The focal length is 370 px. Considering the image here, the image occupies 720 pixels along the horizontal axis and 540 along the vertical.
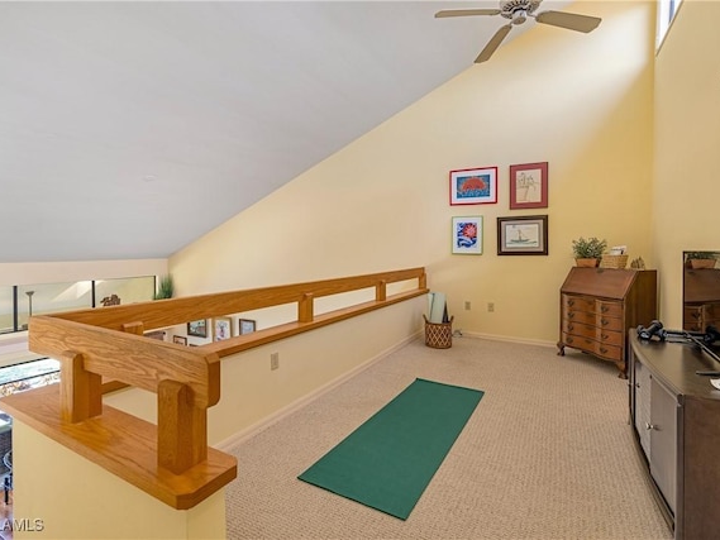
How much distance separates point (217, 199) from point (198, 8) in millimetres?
3338

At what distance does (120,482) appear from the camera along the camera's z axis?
39.6 inches

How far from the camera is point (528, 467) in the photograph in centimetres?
196

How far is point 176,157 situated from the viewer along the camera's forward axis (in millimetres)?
4329

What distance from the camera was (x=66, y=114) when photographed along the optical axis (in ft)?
10.4

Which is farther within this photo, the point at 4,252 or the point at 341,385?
the point at 4,252

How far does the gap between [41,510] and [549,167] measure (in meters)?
4.82

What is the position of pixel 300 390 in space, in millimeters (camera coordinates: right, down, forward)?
(-442, 896, 2745)

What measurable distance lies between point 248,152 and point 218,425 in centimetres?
369

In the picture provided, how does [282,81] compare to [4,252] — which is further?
[4,252]

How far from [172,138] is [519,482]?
4316mm

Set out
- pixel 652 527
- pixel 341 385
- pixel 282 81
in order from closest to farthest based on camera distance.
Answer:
pixel 652 527
pixel 341 385
pixel 282 81

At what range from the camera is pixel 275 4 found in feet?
9.44

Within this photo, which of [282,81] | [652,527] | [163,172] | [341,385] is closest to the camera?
[652,527]

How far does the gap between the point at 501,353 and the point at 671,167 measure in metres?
2.26

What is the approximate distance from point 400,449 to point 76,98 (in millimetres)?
3687

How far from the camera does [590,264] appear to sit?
12.1 feet

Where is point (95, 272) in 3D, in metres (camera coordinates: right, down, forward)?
(-4.46, 0.04, 6.23)

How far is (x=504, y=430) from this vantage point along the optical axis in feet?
7.71

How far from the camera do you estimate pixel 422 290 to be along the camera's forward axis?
4784mm

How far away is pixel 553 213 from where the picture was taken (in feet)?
13.8

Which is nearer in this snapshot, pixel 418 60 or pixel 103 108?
pixel 103 108

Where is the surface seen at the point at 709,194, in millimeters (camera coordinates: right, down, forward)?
(2142, -465, 2256)
